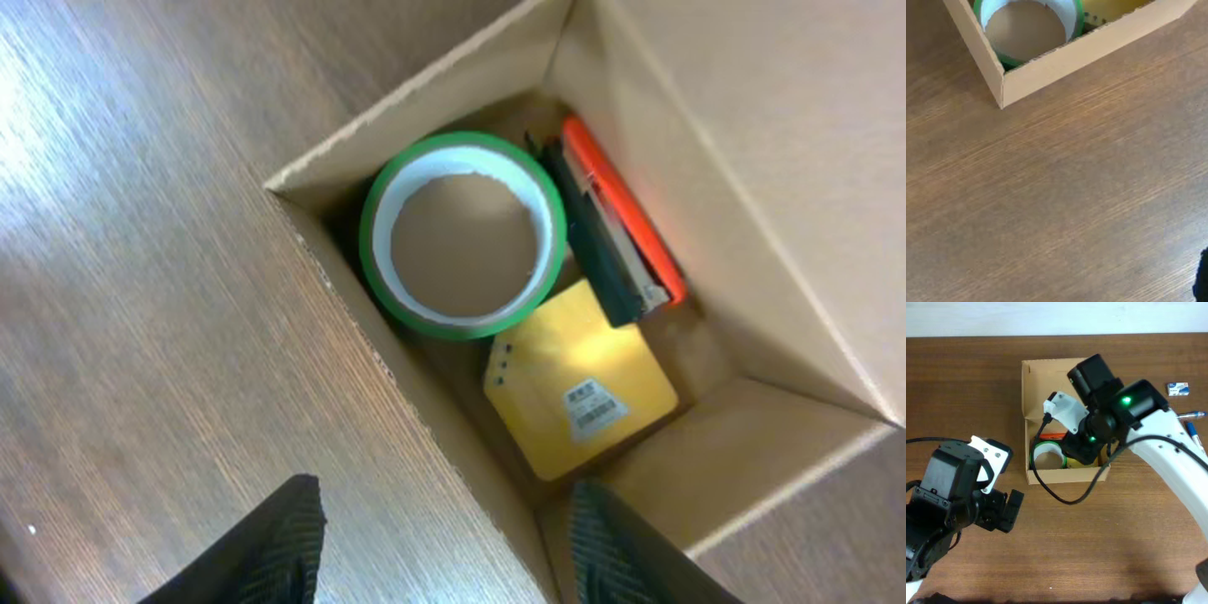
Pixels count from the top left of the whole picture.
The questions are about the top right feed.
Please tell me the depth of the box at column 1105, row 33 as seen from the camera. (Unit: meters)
approx. 0.282 m
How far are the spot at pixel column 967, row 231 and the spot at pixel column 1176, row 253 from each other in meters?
approx. 0.182 m
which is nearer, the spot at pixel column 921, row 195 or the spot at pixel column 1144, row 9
the spot at pixel column 1144, row 9
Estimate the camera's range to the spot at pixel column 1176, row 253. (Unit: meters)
approx. 0.365 m
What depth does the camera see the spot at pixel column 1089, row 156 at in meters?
approx. 0.363 m
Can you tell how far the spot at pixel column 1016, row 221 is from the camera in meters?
approx. 0.349 m
